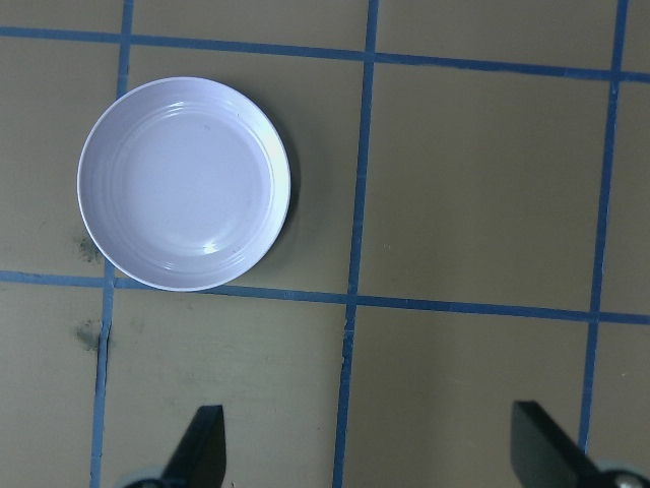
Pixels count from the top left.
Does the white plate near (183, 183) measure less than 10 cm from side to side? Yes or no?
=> No.
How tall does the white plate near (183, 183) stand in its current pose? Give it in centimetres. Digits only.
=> 2.2
